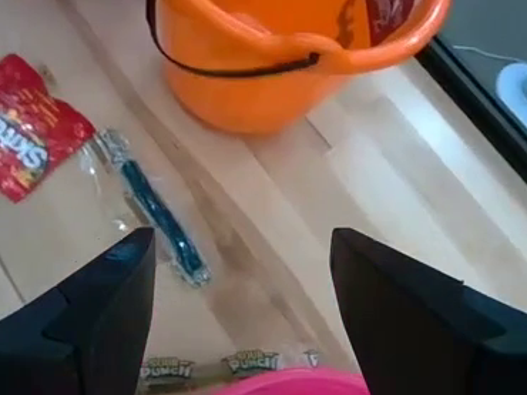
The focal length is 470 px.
Q1. By how much should the gripper move forward to bring its tips level with the blue-wrapped stick at (192, 268) (centimetres)? Tell me briefly.
A1. That'd be 15.4 cm.

Q2. For a straight-on approach to the pink bucket at (309, 388), what lateral and vertical repositioning does the gripper need first (centimetres)? Tell me briefly.
A2. Approximately 2.7 cm right and 8.4 cm down.

Q3. How much reach is still needed along the approach axis to get level with the red packet at (16, 131) (centimetres)? Tell me briefly.
A3. 19.2 cm or so.

Q4. Which way and how far, horizontally and vertically, to line the fingers up with the blue-wrapped stick at (192, 268) (centimetres)? Tell me briefly.
A4. Shift it 2.2 cm left and 10.1 cm down.

